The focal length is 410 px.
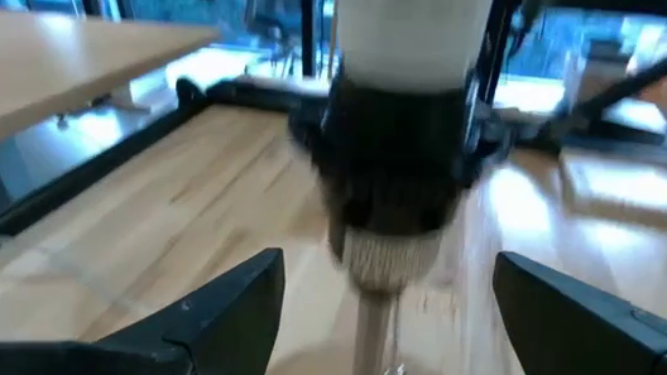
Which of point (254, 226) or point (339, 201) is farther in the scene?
point (254, 226)

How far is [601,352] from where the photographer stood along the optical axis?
6.2 centimetres

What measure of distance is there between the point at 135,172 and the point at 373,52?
1.453 ft

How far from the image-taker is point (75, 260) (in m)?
0.341

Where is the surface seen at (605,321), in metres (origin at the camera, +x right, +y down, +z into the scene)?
(0.043, 0.021, 0.063)

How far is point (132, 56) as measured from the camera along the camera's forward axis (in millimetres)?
652

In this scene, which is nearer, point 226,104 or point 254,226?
point 254,226

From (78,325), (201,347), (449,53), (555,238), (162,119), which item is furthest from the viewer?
(162,119)

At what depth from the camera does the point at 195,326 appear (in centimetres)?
6.5

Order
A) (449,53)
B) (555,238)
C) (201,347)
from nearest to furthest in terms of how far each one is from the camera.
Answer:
(201,347) → (449,53) → (555,238)

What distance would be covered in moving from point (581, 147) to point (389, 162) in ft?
1.857

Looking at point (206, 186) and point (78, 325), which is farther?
point (206, 186)

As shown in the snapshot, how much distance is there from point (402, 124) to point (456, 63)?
0.017m

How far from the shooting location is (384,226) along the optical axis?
0.333 feet

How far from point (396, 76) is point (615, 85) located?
569mm

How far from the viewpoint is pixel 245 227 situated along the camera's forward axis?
1.301ft

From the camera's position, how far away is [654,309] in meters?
0.317

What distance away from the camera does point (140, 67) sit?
0.617 metres

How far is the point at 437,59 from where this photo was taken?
8.4 cm

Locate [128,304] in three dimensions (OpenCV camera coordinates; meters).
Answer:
(-0.154, 0.088, 0.306)

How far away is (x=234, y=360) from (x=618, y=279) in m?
0.385

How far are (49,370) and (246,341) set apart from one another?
0.046m

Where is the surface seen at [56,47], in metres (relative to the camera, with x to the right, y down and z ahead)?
(-0.452, -0.229, 0.675)
